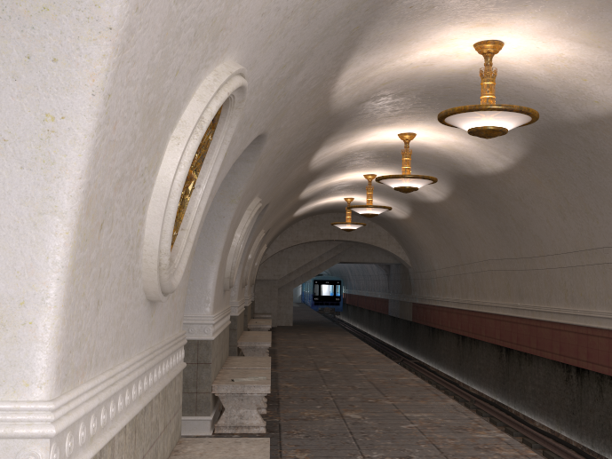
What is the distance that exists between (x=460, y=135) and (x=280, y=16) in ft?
27.6

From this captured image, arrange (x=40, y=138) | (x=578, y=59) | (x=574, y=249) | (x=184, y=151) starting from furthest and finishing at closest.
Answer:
(x=574, y=249), (x=578, y=59), (x=184, y=151), (x=40, y=138)

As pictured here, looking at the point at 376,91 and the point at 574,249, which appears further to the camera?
the point at 574,249

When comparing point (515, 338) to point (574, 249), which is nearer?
point (574, 249)

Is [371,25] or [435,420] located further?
[435,420]

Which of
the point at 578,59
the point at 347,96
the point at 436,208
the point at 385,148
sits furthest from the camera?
the point at 436,208

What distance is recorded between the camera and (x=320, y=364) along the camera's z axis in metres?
15.3

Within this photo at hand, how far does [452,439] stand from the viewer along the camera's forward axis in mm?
7976

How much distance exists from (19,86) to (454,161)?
12398mm

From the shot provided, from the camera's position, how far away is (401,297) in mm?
30225

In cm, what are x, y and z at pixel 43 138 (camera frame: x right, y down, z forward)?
(-71, -25, 219)

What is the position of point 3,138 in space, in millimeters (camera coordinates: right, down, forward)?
(-814, -246, 2189)

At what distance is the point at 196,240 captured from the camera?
5.51m

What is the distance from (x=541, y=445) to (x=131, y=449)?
1009 cm

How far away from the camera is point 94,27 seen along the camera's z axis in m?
2.08

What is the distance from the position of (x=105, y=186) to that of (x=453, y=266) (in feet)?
62.3

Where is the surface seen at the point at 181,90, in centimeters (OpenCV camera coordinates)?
(-49, -55, 315)

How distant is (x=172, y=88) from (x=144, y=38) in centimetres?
63

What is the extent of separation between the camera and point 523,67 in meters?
8.50

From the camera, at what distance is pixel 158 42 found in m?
2.53

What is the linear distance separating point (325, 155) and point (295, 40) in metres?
7.91

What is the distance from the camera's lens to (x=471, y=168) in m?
13.9

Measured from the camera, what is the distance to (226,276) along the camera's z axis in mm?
9476
